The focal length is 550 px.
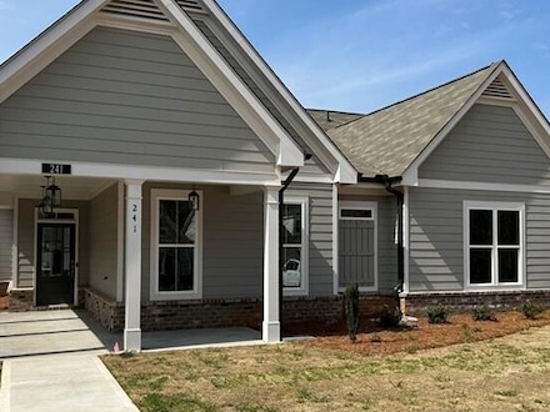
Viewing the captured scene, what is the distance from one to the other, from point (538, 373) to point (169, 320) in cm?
679

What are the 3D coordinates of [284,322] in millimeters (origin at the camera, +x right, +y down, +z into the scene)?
(208, 2603, 12221)

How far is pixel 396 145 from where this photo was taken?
580 inches

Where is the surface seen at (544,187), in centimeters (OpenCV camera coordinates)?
(718, -47, 1486)

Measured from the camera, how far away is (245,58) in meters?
12.7

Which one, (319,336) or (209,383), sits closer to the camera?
(209,383)

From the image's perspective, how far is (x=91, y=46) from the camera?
358 inches

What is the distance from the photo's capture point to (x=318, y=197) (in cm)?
1278

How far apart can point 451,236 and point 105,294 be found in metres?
8.46

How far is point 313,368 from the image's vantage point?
819 centimetres

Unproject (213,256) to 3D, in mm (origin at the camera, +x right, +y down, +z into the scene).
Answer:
(-1318, 1082, 11742)

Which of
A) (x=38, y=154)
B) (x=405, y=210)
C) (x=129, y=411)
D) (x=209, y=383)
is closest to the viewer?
(x=129, y=411)

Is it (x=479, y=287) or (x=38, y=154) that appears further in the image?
(x=479, y=287)

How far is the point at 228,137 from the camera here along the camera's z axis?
388 inches

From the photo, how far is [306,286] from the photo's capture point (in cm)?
1256

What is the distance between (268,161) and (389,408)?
17.0ft

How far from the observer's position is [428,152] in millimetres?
13335

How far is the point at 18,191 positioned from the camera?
1405cm

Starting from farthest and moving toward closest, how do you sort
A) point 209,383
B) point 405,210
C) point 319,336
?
1. point 405,210
2. point 319,336
3. point 209,383

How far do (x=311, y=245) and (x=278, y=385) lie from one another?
225 inches

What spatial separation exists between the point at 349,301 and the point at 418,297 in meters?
3.74

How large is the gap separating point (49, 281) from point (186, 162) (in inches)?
317

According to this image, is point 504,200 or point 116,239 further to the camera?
point 504,200
